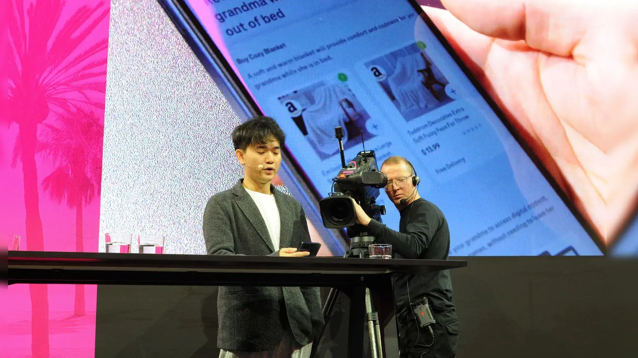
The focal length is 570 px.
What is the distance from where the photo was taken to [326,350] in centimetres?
305

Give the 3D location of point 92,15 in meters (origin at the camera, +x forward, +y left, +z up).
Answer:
(2.95, 1.17, 0.85)

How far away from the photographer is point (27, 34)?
2.83 metres

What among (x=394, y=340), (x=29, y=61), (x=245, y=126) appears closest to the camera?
(x=394, y=340)

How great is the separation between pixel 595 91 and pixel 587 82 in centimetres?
7

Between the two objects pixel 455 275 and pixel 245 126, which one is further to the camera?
pixel 455 275

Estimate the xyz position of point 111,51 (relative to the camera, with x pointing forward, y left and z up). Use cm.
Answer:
(297, 108, 67)

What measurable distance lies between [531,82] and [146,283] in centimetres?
241

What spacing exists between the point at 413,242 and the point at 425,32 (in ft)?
5.01

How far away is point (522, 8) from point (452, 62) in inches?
20.2

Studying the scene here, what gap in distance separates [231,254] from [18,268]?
2.10ft

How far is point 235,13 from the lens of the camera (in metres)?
3.15

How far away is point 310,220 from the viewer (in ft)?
10.1

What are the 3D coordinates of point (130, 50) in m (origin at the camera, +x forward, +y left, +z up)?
(3.00, 0.99, 0.68)

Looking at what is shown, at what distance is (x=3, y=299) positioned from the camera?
234mm

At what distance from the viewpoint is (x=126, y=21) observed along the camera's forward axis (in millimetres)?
2995

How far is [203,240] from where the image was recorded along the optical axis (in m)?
3.02

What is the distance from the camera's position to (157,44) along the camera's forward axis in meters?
3.04

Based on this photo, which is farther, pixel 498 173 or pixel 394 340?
pixel 498 173

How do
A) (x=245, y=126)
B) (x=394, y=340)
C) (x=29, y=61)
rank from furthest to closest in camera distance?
(x=29, y=61) → (x=245, y=126) → (x=394, y=340)

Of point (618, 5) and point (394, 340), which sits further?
point (618, 5)

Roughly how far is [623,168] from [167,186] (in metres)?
2.45

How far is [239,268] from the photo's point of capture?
1.81 meters
